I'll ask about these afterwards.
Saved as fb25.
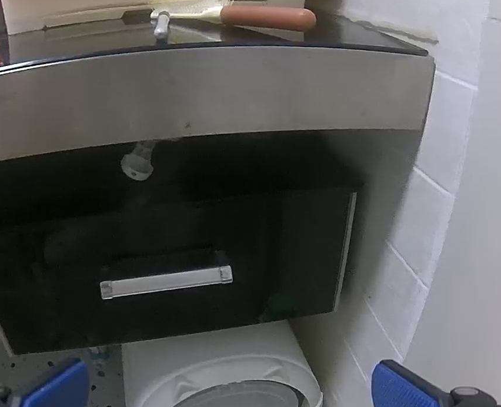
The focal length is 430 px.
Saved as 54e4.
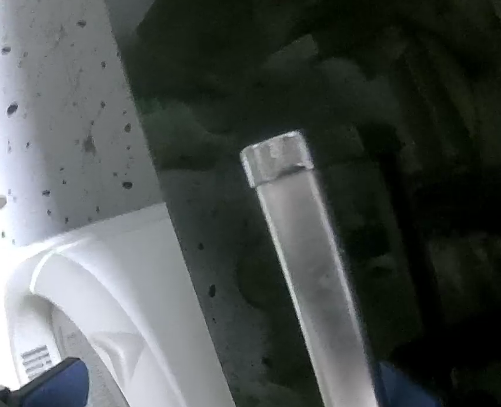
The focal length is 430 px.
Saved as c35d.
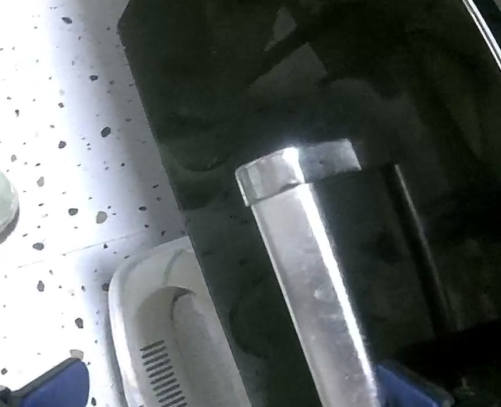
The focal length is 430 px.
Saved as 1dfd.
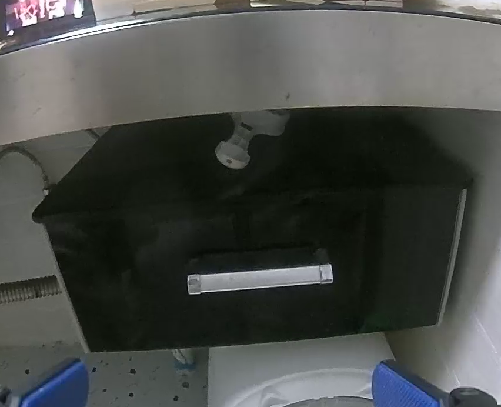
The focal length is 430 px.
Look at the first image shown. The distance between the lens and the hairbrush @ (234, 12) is 37.2 cm.
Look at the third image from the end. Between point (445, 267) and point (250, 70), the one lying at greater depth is point (250, 70).
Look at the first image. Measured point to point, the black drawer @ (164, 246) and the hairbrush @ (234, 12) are 25.2 cm apart.
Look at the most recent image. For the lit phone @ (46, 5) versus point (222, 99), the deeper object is the lit phone @ (46, 5).
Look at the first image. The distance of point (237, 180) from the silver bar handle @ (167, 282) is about 13.7 cm.
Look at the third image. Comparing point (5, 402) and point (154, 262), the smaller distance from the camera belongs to point (5, 402).
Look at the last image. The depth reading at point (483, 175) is 41.4 cm.
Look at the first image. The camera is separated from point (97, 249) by 44.4 cm.
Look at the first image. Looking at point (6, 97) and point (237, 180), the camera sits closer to point (6, 97).
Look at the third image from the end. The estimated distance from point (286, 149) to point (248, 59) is 4.9 cm.
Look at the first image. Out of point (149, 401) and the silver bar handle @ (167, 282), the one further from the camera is point (149, 401).
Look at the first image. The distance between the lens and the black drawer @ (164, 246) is 46.5 cm.
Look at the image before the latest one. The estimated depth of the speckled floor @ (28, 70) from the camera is 38.7 cm.
